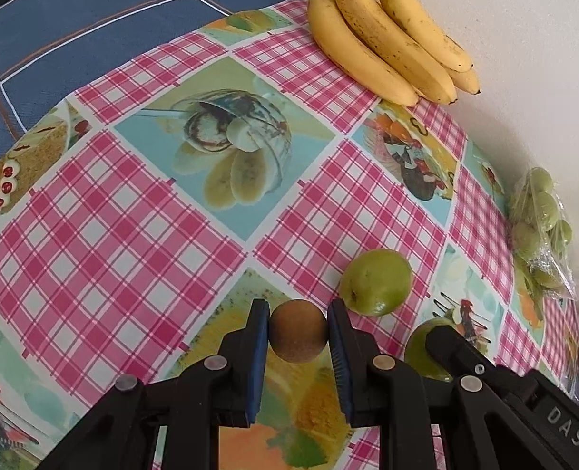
Prompt: What's the camera's distance to pixel 227,67, in centimetres?
Response: 20.3

Prompt: Who is nearer to the camera, pixel 335,117 or pixel 119,329?
Response: pixel 119,329

Prompt: Camera distance of pixel 240,66, in centimetres?
Response: 20.8

Prompt: How much further from the lens than pixel 343,27 is pixel 512,152, in centimetres?
Response: 7.6

Prompt: What is the distance between the camera and pixel 288,42, in centimetres?
Response: 24.7

